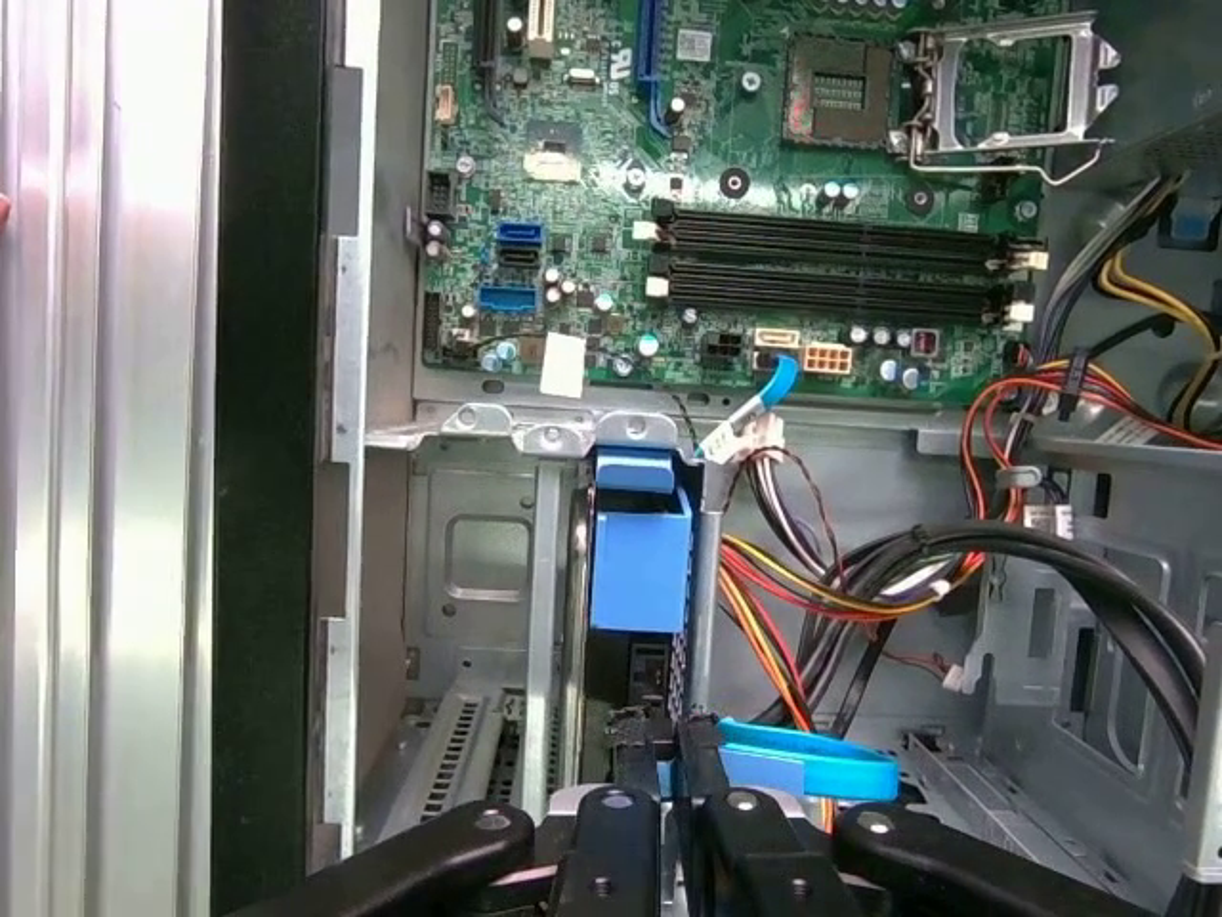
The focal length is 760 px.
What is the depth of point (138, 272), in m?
0.32
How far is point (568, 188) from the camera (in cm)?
30.1
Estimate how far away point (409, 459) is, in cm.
31.9
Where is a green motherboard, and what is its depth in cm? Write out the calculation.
Location: (669, 182)
Opposite edges: (427, 170), (1039, 204)
Size in pixels = sqrt((1039 - 427)^2 + (204 - 170)^2) = 613 px
Physical size: about 24.6 cm
Distance = focal length * physical size / size in pixels = 760 * 24.6 / 613 = 30.5 cm
